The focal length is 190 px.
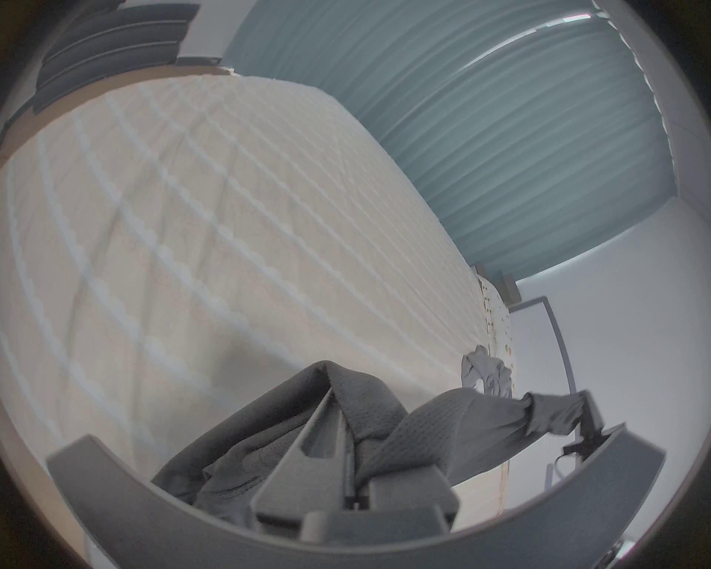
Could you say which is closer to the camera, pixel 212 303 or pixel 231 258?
pixel 212 303

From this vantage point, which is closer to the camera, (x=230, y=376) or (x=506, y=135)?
(x=230, y=376)

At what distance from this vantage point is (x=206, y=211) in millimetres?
201

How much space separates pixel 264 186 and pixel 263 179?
1.8cm

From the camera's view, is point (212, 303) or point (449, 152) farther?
point (449, 152)

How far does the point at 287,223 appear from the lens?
0.29 meters

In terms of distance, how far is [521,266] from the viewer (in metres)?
1.39

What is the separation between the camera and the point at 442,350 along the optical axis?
1.611 ft

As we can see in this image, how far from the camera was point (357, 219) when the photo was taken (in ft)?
1.42

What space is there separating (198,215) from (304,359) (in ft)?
0.75

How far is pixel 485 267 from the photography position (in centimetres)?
156.6

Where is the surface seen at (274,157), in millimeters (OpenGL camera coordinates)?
(-158, 251, -322)

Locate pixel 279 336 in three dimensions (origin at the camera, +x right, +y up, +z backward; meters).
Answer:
(-0.090, -0.064, -0.217)

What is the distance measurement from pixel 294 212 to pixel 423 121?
4.156 feet

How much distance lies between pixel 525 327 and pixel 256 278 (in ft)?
5.56

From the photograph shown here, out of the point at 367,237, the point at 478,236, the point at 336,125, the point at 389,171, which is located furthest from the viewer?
the point at 478,236

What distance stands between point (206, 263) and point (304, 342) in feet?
0.50

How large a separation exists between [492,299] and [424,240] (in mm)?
813

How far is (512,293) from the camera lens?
137.1cm

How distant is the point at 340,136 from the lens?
1.927 feet

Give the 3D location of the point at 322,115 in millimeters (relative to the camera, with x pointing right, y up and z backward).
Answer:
(-120, 638, -575)

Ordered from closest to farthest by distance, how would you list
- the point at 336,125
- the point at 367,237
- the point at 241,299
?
the point at 241,299, the point at 367,237, the point at 336,125

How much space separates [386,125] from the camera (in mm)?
1058
